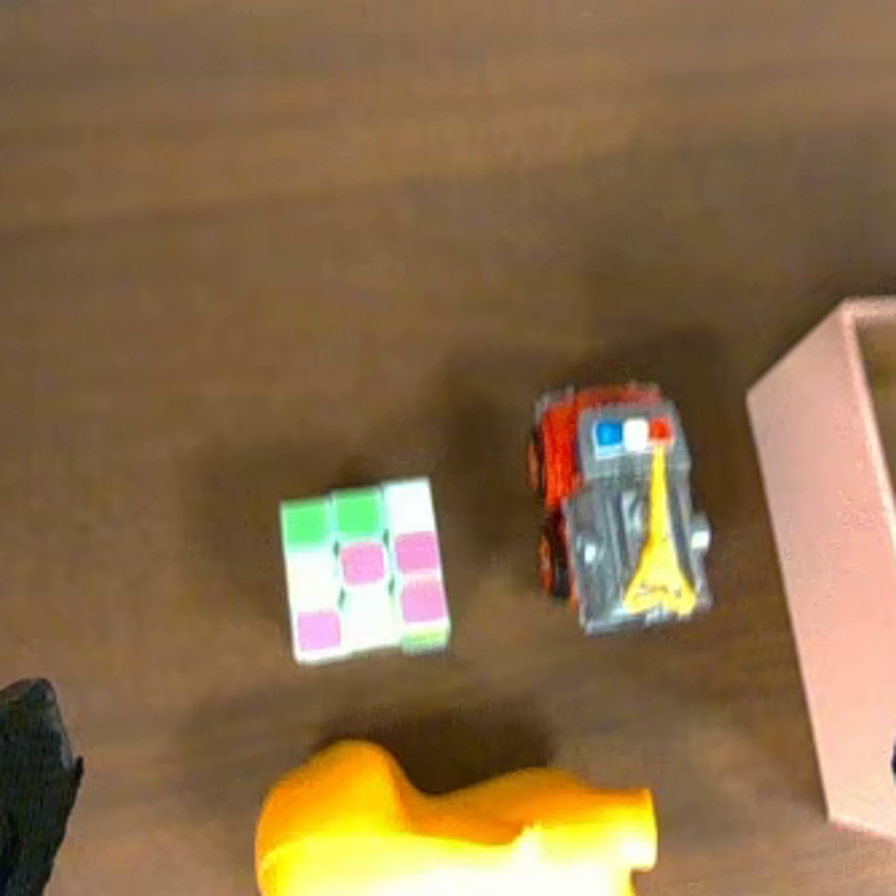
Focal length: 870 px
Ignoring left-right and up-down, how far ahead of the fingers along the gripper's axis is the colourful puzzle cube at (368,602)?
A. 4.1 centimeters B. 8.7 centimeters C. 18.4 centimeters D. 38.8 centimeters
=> C
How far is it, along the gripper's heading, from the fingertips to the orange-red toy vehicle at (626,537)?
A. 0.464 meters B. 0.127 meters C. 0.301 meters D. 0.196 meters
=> D
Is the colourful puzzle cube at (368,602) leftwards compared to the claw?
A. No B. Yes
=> B
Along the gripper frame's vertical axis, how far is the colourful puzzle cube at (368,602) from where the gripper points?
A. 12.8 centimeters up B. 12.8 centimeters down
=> B
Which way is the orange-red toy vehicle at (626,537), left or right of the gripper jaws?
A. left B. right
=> B
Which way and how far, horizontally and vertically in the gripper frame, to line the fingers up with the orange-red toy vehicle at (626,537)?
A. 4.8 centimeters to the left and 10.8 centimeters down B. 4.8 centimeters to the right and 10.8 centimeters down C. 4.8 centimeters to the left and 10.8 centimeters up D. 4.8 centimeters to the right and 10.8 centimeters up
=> B
